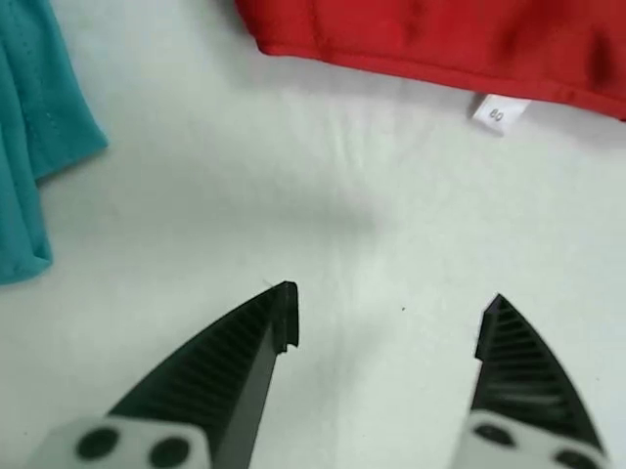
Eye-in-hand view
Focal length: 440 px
line length the white tag at [496, 114] to the point at [158, 106]	11.1 cm
the white tag at [496, 114] depth	14.7 cm
measured depth of the point at [432, 363]	16.8 cm
distance the point at [127, 14] to the point at [62, 228]	7.3 cm
the point at [389, 110] to the point at [500, 37] straight line	3.8 cm
farther from lens, the point at [389, 110] or the point at [341, 44]	the point at [389, 110]
the point at [500, 37] observed depth	12.8 cm
